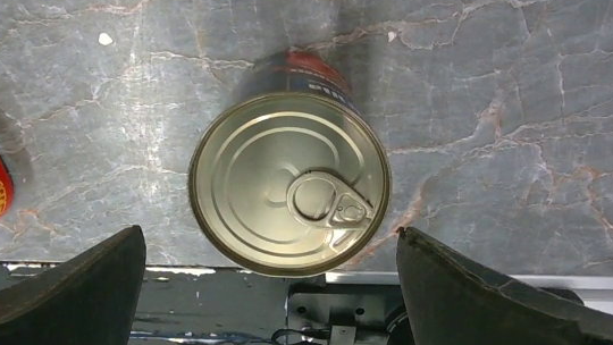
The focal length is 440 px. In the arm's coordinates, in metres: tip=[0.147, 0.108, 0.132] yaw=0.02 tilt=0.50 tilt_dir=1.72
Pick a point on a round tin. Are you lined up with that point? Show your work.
Round tin: at (291, 174)
Going straight down, the gripper lands at: (273, 214)
Offset right in the image ≈ 0.006 m
Offset up in the image ≈ 0.017 m
Image right, in the arm's axes = (cos(yaw), sin(yaw)) = (cos(0.02), sin(0.02)) = (1.000, 0.020)
Image up, in the arm's axes = (-sin(yaw), cos(yaw)) = (-0.020, 1.000)
Move = offset right × image right + offset up × image up = 0.006 × (1.000, 0.020) + 0.017 × (-0.020, 1.000) = (0.006, 0.017) m
New position = tip + move = (0.147, 0.108) + (0.006, 0.017) = (0.153, 0.125) m
Distance to move = √(0.006² + 0.017²) = 0.018 m
Lined up (within 0.02 m)? 0.018 < 0.02, so yes
